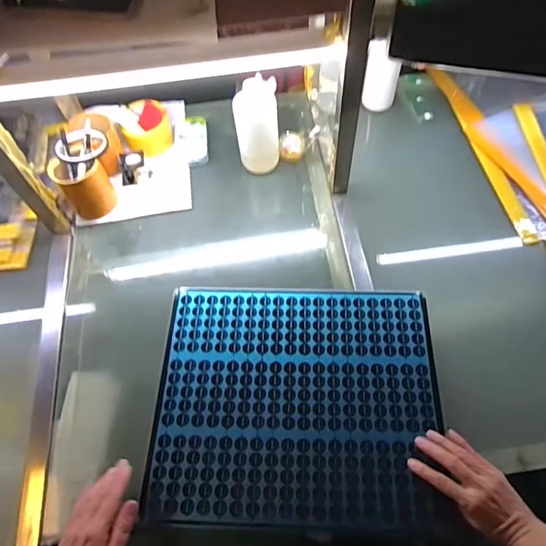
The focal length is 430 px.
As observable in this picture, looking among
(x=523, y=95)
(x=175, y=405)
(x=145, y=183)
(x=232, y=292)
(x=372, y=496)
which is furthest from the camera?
(x=523, y=95)

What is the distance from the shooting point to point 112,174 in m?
0.828

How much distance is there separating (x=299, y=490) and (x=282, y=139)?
0.602m

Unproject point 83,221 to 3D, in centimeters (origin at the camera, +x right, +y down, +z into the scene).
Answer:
(-35.4, -9.6, 81.9)

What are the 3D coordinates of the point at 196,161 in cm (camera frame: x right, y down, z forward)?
(-15.0, -21.8, 85.2)

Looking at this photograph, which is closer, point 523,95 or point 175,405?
point 175,405

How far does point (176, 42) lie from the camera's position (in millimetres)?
573

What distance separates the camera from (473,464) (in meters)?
0.535

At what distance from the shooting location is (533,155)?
81.6 centimetres

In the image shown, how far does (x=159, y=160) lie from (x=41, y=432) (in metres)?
0.514

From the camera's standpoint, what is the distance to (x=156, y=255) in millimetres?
761

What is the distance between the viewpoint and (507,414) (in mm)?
712

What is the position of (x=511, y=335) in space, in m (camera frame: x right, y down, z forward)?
(0.412, 0.108, 0.736)

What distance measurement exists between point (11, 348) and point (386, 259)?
943mm

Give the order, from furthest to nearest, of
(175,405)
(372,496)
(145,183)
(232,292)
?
(145,183)
(232,292)
(175,405)
(372,496)

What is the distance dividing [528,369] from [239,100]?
65.8 cm

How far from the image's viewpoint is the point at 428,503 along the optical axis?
21.60 inches

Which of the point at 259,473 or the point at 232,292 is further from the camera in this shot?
the point at 232,292

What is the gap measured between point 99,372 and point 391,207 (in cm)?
74.9

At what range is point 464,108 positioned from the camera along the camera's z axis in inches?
35.50

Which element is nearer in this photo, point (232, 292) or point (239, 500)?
point (239, 500)

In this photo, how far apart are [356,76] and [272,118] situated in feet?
0.642

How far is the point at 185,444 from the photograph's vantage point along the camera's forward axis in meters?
0.606
